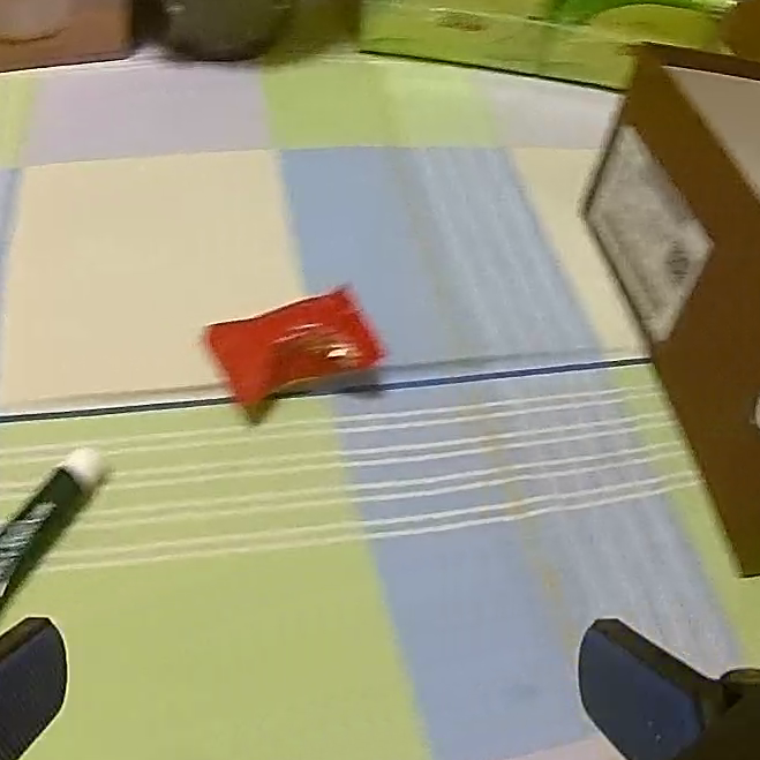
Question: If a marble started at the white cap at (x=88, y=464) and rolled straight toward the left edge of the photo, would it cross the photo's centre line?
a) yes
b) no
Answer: b

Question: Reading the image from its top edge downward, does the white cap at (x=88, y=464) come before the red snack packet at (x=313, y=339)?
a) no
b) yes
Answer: a

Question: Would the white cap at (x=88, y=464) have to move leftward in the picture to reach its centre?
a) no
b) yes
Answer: a

